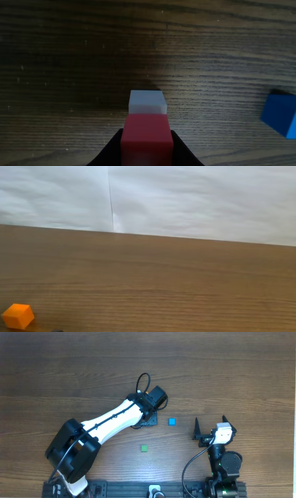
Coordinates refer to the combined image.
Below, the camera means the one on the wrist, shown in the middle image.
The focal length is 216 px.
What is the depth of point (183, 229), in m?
0.622
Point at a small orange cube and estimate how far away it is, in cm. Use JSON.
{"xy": [18, 315], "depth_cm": 31.3}
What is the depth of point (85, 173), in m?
0.563
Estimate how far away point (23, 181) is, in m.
0.591
